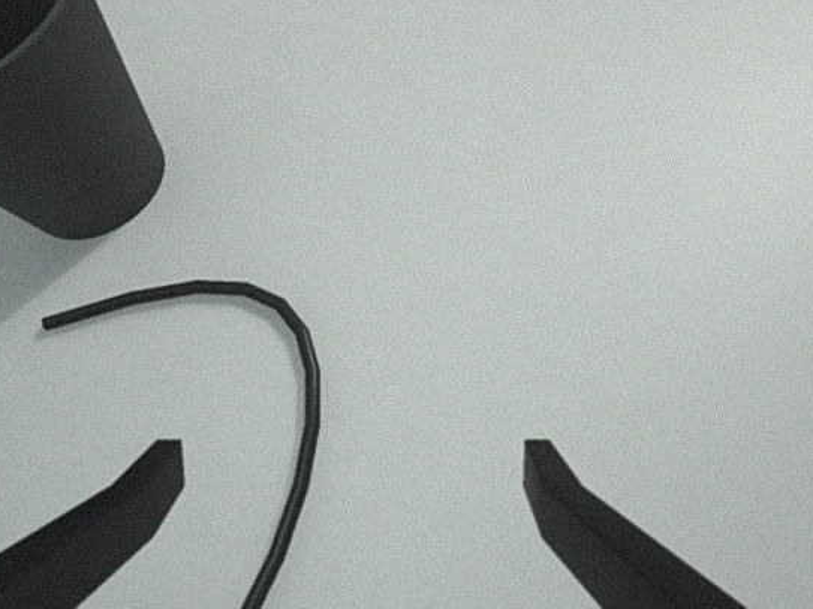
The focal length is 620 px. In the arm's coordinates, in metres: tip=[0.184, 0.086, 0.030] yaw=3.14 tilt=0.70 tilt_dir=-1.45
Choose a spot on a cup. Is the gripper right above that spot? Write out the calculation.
Cup: pixel (41, 101)
Where the gripper would land if lowered straight down: (388, 501)
Error right in the image ≈ -0.095 m
Error up in the image ≈ 0.104 m
Image right, in the arm's axes = (cos(yaw), sin(yaw)) = (cos(3.14), sin(3.14)) = (-1.000, 0.002)
Image up, in the arm's axes = (-sin(yaw), cos(yaw)) = (-0.002, -1.000)
Move = error right × image right + error up × image up = -0.095 × (-1.000, 0.002) + 0.104 × (-0.002, -1.000) = (0.095, -0.104) m
New position = tip + move = (0.184, 0.086) + (0.095, -0.104) = (0.279, -0.018) m
Distance to move = √(0.095² + (-0.104)²) = 0.141 m
Lined up (within 0.02 m)? 0.141 ≥ 0.02, so no
